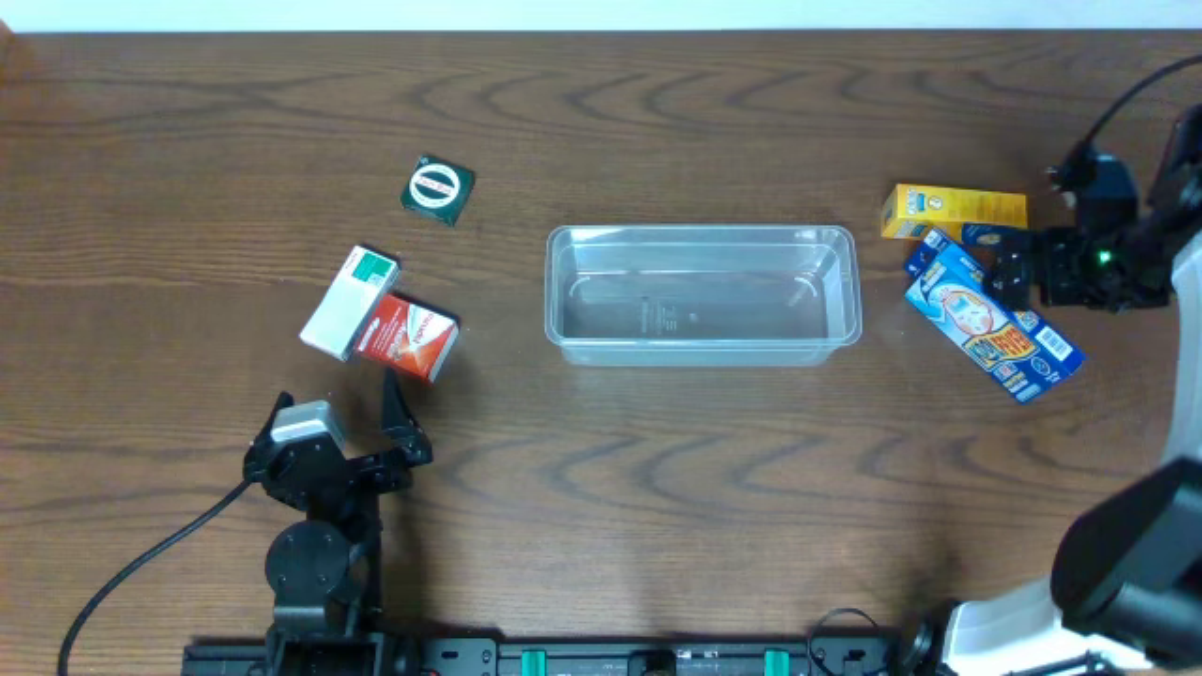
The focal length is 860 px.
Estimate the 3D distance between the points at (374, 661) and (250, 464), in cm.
18.9
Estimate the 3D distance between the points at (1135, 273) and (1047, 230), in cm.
8.2
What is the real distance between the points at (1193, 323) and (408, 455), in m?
0.571
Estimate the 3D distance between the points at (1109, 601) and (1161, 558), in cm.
3.9
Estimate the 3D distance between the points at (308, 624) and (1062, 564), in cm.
47.8
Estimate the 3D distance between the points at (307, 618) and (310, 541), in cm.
5.1
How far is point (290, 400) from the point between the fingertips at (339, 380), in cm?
4.8
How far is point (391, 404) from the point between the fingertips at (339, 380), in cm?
7.3
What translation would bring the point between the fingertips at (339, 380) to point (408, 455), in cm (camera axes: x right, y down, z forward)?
6.7, 6.3, -2.7
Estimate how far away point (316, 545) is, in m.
0.593
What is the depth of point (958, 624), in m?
0.673
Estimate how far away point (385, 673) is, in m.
0.656
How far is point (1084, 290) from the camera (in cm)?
69.3
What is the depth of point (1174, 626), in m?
0.452
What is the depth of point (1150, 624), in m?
0.455
